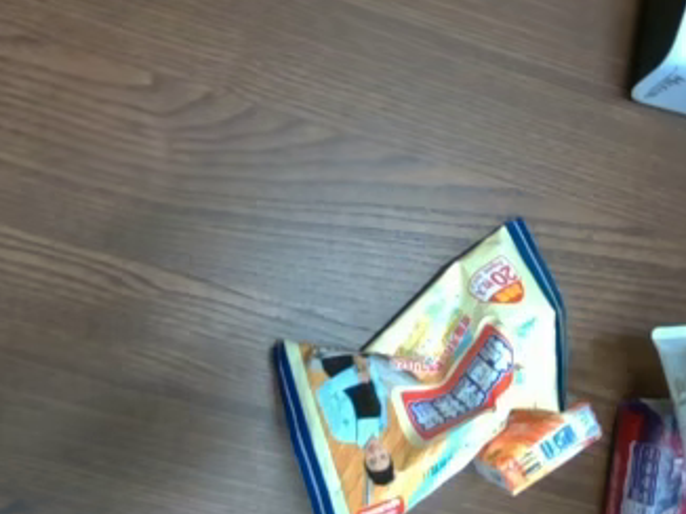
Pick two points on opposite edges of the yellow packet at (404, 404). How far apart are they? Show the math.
Real span ≈ 19.8 cm
Endpoints: (299, 461), (565, 319)
Span in pixels = √((565 - 299)² + (461 - 319)²) = 302 px
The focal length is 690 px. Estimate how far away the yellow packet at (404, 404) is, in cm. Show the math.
Distance = focal length × real span / span in pixels = 690 × 19.8 / 302 = 45.2 cm
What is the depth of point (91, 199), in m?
0.439
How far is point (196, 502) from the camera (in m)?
0.443
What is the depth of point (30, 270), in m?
0.431
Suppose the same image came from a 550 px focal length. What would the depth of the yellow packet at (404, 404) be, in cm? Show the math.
Distance = focal length × real span / span in pixels = 550 × 19.8 / 302 = 36.1 cm
